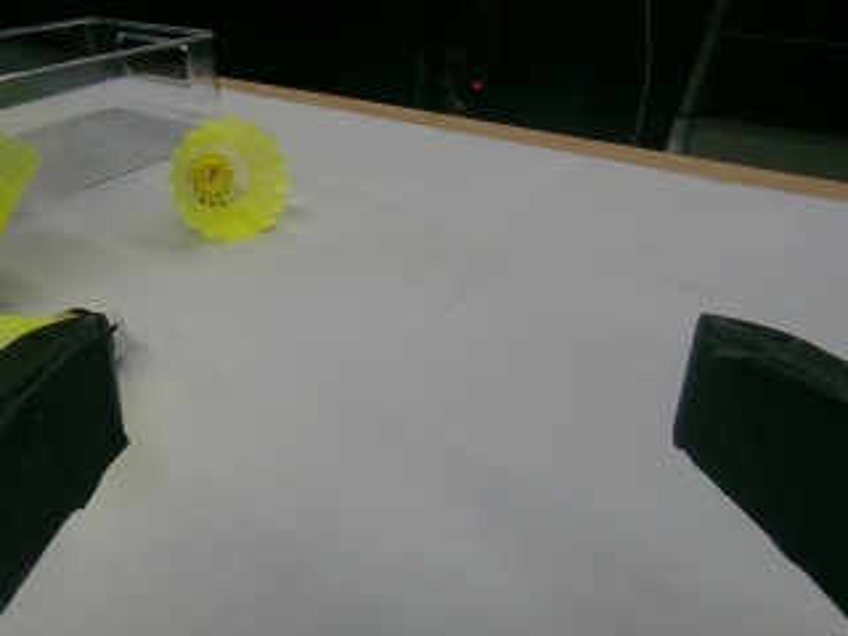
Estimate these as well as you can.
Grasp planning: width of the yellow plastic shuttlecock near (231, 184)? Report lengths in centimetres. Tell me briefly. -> I'd estimate 6.1 cm.
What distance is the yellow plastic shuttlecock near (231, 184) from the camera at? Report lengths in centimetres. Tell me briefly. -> Around 32.7 cm.
